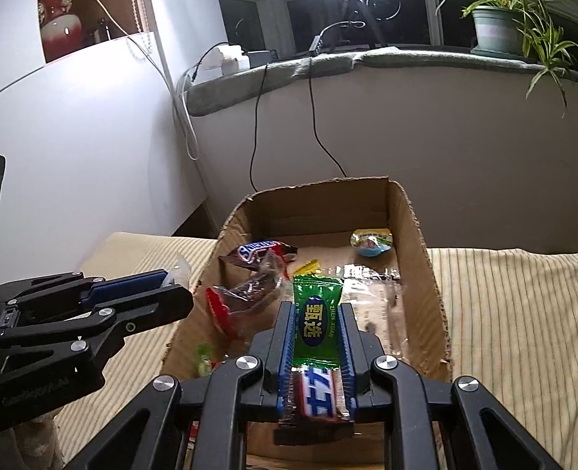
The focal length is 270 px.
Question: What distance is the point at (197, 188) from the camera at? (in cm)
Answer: around 74.3 cm

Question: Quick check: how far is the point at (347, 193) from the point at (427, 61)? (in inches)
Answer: around 12.8 in

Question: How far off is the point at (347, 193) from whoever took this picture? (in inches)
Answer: around 11.2 in

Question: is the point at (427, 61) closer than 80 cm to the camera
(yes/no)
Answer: yes

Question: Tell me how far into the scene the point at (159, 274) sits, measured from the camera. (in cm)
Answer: around 14.9 cm

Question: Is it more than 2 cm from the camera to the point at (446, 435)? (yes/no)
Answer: yes

